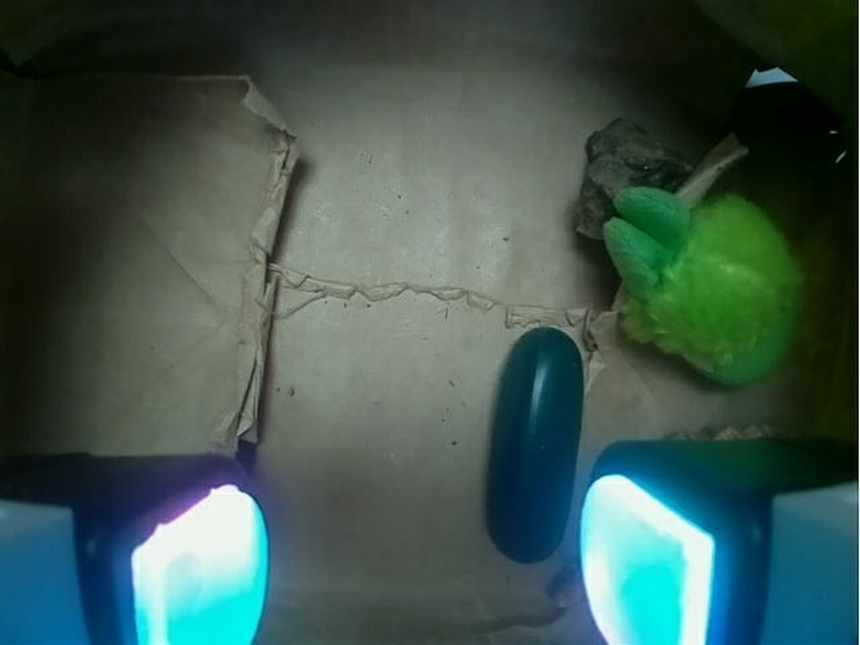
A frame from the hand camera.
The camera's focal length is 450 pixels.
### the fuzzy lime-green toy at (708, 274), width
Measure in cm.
4.5 cm

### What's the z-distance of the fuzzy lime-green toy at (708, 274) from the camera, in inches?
4.2 in

